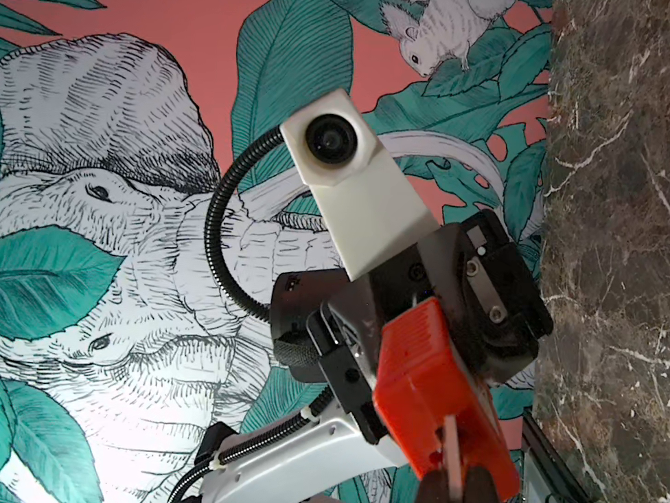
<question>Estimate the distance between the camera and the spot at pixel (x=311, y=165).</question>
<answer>8 inches.</answer>
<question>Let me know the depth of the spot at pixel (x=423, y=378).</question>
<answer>4 inches.</answer>
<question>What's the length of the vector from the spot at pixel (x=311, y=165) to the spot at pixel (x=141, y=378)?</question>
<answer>30 inches.</answer>
